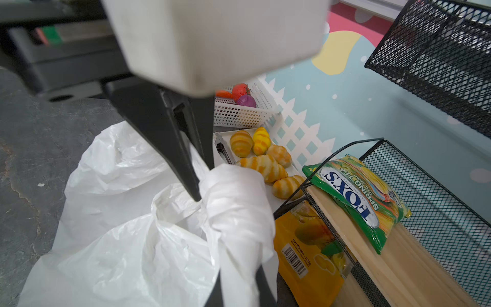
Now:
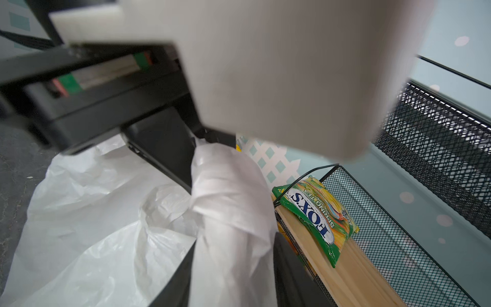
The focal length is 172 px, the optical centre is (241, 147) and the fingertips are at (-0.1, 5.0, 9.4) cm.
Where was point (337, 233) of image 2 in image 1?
[382, 216]
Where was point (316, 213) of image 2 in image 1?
[356, 194]
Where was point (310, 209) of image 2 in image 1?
[347, 189]
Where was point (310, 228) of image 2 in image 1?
[348, 210]
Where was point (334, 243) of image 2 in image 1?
[379, 227]
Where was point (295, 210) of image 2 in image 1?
[329, 190]
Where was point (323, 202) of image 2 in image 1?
[364, 182]
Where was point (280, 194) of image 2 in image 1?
[312, 172]
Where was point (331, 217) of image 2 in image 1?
[374, 198]
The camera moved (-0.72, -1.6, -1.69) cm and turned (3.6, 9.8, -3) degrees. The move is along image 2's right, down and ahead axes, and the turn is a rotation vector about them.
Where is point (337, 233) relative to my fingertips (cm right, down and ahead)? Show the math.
Match in image 1: (382, 216)
Lens distortion: small
With the camera's turn undone = (382, 216) rotated by (-3.6, -9.8, 3) degrees = (338, 226)
Shift in y = 226 − 233 = -7 px, too small to triangulate
Depth ≈ 28.1 cm
Right of the camera ≈ 15.7 cm
Down from the camera ≈ 13.2 cm
Offset = (right, down, depth) − fingertips = (15.7, 13.2, 28.1) − (-0.1, 5.0, 9.4) = (15.8, 8.2, 18.7) cm
Would closing now pinch that exact spot? no
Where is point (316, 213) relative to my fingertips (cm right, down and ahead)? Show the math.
Match in image 1: (356, 194)
Lens distortion: small
With the camera's turn undone = (356, 194) rotated by (-3.6, -9.8, 3) degrees = (317, 206)
Shift in y = 206 − 213 = -7 px, too small to triangulate
Depth ≈ 28.8 cm
Right of the camera ≈ 12.6 cm
Down from the camera ≈ 10.5 cm
Offset = (right, down, depth) − fingertips = (12.6, 10.5, 28.8) − (-0.1, 5.0, 9.4) = (12.7, 5.5, 19.4) cm
Would closing now pinch that exact spot? no
